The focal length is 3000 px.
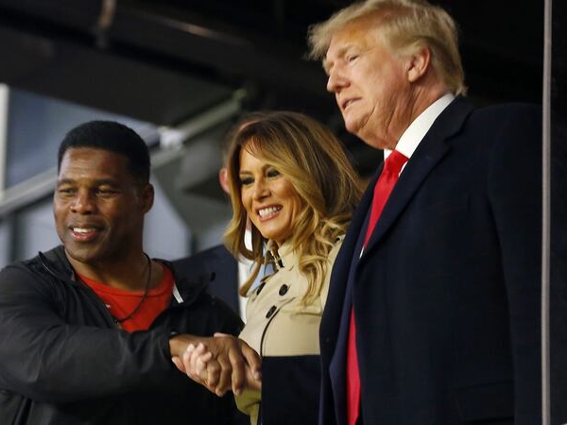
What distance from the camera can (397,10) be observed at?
657 cm

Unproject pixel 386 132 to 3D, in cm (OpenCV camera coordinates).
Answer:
(22, -17, 642)

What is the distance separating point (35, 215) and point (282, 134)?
16831 mm

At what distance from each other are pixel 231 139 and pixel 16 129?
1807 centimetres

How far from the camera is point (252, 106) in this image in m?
19.5

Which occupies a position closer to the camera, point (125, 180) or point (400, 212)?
point (400, 212)

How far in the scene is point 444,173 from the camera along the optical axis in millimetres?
5943

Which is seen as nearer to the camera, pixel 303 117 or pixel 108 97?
pixel 303 117

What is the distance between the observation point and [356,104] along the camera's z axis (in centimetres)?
645

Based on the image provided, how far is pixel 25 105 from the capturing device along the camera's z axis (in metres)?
25.6

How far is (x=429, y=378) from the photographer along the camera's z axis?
5678 mm

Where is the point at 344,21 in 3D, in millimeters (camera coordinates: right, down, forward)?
(136, -426, 6671)

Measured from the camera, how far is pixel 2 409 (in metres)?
7.20

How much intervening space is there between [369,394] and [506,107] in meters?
0.65

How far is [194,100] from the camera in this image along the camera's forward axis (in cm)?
2072

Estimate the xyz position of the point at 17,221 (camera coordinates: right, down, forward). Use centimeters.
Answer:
(-183, 6, 2058)

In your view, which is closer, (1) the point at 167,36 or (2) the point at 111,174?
(2) the point at 111,174

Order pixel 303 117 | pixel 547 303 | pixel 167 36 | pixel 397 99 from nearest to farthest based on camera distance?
pixel 547 303
pixel 397 99
pixel 303 117
pixel 167 36

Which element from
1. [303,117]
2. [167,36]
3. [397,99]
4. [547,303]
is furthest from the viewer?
[167,36]

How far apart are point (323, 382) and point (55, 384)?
36.1 inches

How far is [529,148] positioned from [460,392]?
1.68ft

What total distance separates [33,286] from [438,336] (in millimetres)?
1813

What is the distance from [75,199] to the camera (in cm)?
753
